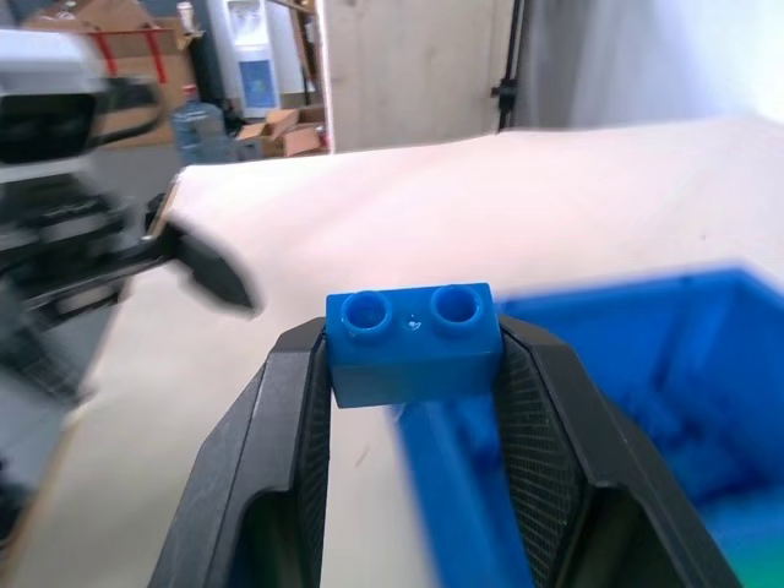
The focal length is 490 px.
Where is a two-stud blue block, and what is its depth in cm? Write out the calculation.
Position in the image: (415, 344)
Edge pixels: (410, 288), (418, 401)
Apparent size = √((418 − 410)² + (401 − 288)²) = 113 px
Real size ≈ 2.2 cm
Distance = focal length × real size / apparent size = 490 × 2.2 / 113 = 9.5 cm
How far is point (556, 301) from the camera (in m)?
0.213
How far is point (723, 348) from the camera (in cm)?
23.9
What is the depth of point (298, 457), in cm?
6.1
